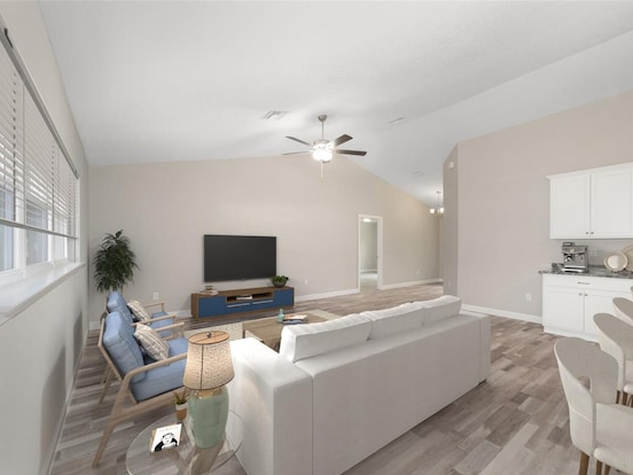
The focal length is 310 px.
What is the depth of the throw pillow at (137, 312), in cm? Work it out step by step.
Endpoints: (131, 300), (147, 322)
True size: about 28.9 cm
Apparent size = sqrt((147 - 131)^2 + (322 - 300)^2) = 27 px
Depth = focal length * true size / apparent size = 310 * 28.9 / 27 = 331.8 cm
